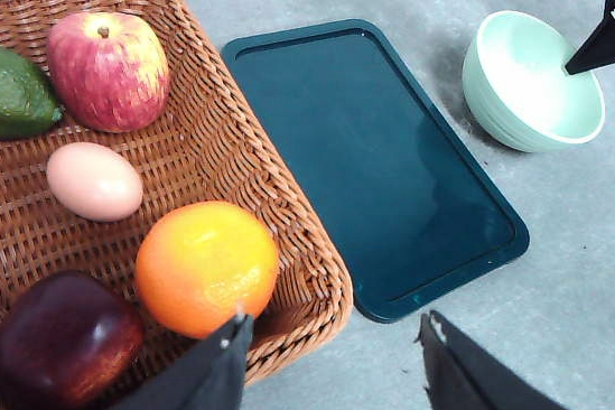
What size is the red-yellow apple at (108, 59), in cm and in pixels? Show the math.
Physical size ≈ 7.5 cm
Endpoints: (108, 12), (108, 130)
Apparent size = 130 - 12 = 118 px
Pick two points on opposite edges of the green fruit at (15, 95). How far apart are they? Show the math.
Physical size ≈ 5.1 cm
Endpoints: (15, 54), (15, 138)
Apparent size = 138 - 54 = 84 px
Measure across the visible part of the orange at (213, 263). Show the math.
Physical size ≈ 7.4 cm
Endpoints: (139, 293), (272, 240)
Apparent size = √((272 - 139)² + (293 - 240)²) = 143 px
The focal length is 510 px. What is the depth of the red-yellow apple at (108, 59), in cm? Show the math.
Distance from the camera = focal length · physical size / apparent size = 510 · 7.5 / 118 = 32.4 cm
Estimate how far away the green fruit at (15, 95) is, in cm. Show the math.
Distance from the camera = focal length · physical size / apparent size = 510 · 5.1 / 84 = 31.0 cm
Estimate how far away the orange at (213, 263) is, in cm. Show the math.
Distance from the camera = focal length · physical size / apparent size = 510 · 7.4 / 143 = 26.4 cm
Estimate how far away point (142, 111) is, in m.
0.331
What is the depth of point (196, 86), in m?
0.355
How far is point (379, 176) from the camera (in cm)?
41.0
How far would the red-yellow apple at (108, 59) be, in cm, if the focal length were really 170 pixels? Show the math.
Distance from the camera = focal length · physical size / apparent size = 170 · 7.5 / 118 = 10.8 cm
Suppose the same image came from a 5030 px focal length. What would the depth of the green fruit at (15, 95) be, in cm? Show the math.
Distance from the camera = focal length · physical size / apparent size = 5030 · 5.1 / 84 = 305.4 cm
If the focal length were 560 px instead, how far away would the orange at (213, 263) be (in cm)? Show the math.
Distance from the camera = focal length · physical size / apparent size = 560 · 7.4 / 143 = 29.0 cm
